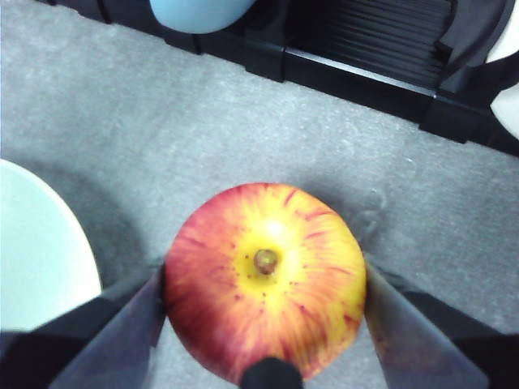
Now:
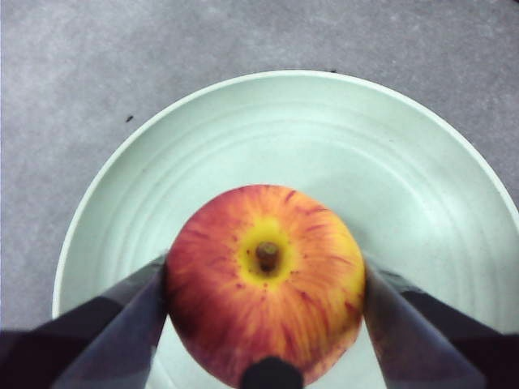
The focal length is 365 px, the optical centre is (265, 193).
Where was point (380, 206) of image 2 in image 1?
[19, 265]
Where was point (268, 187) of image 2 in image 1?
moved
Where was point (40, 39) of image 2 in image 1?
out of view
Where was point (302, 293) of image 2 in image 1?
moved
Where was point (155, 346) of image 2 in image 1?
on the gripper
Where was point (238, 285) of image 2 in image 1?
moved
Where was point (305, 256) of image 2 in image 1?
moved
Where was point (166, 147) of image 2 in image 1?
out of view
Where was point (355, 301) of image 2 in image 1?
moved
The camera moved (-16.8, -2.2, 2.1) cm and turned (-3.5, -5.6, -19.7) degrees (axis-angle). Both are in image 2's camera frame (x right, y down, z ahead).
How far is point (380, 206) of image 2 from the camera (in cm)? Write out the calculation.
Match in image 1: (19, 265)
Lens distortion: small
With the camera's turn undone = (19, 265) rotated by (3.5, 5.6, 19.7) degrees = (63, 163)
Disparity in x = 63 − 380 = -317 px
Pixels from centre = 63 − 265 = -202 px
Depth = (focal length × move right − pixels from centre × move ahead) / disparity = (365 × (-16.8) − (-202) × 2.1) / (-317) = (-6132 − (-424.2)) / (-317) = -5707.8 / (-317) = 18.0 cm
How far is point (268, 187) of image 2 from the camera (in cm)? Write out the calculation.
Match in image 1: it moved, so can't triangulate
Depth by eye ≈ 12.7 cm
